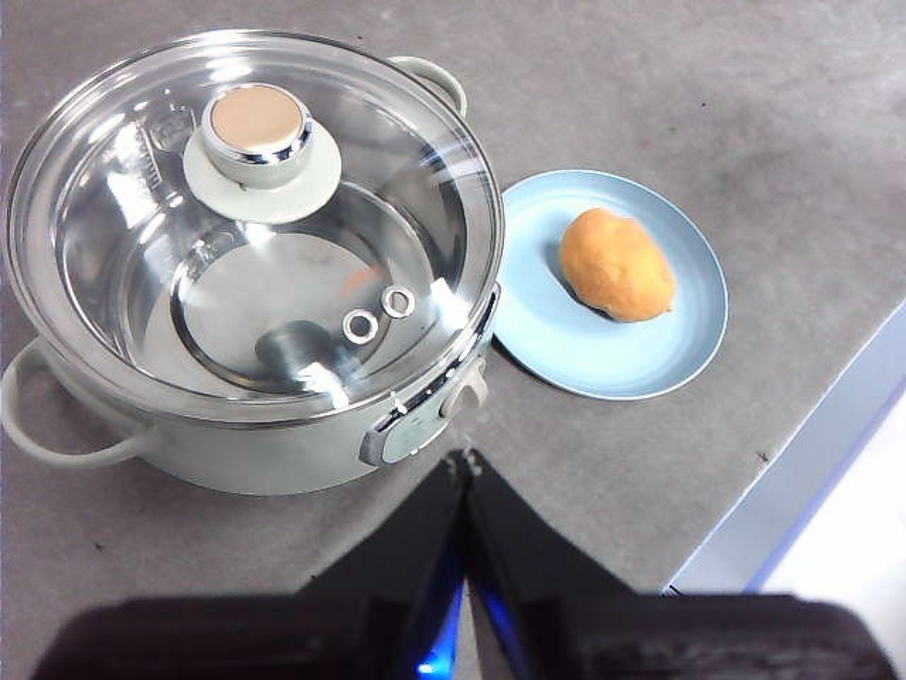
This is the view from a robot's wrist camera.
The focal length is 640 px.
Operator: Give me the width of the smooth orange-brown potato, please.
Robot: about 0.089 m
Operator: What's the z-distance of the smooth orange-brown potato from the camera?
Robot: about 0.449 m
